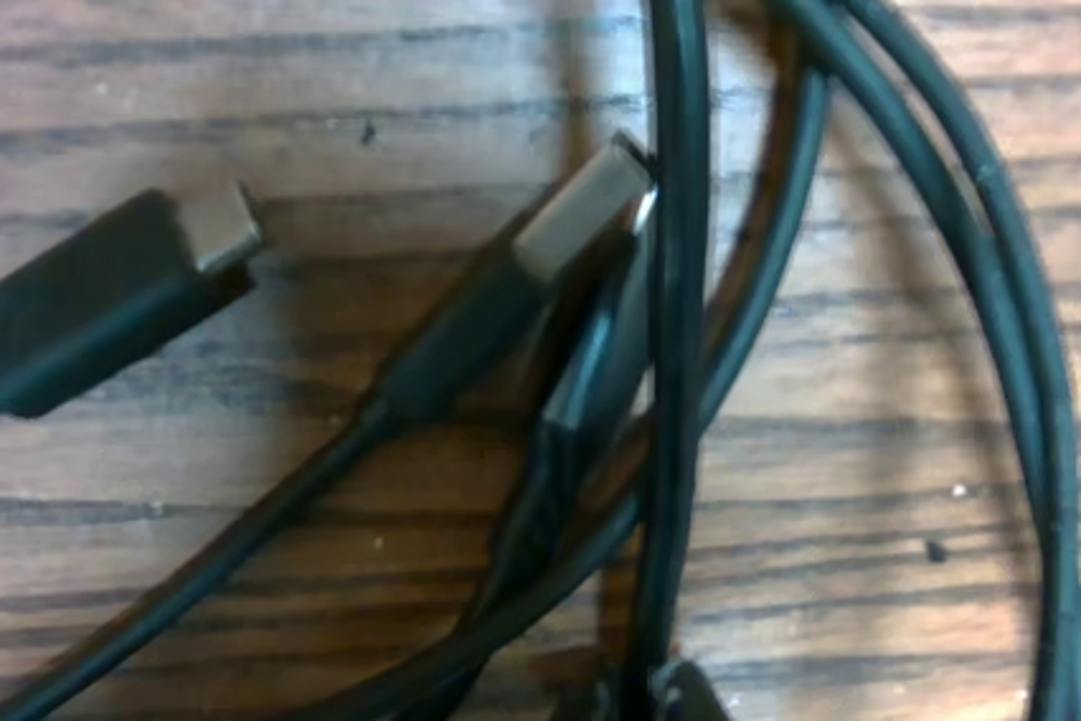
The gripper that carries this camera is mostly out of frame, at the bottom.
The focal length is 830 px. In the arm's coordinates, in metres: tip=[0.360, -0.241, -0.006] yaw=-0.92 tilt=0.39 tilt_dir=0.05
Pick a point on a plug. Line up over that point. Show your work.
Plug: pixel (145, 272)
Spot straight below the gripper: (639, 692)
Error right in the picture ≈ -0.047 m
Error up in the picture ≈ 0.049 m
Picture right, in the arm's axes = (cos(yaw), sin(yaw)) = (cos(-0.92), sin(-0.92)) = (0.606, -0.796)
Picture up, in the arm's axes = (-sin(yaw), cos(yaw)) = (0.796, 0.606)
Move = error right * picture right + error up * picture up = -0.047 * (0.606, -0.796) + 0.049 * (0.796, 0.606) = (0.011, 0.067) m
New position = tip + move = (0.360, -0.241) + (0.011, 0.067) = (0.371, -0.174) m
Distance to move = sqrt(0.011^2 + 0.067^2) = 0.068 m
Lined up already (within 0.02 m)? 0.068 >= 0.02, so no
